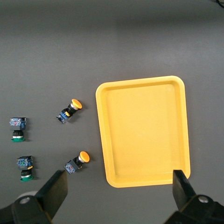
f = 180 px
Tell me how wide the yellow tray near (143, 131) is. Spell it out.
Twenty-seven centimetres.
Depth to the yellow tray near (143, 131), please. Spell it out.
Fifty-eight centimetres.
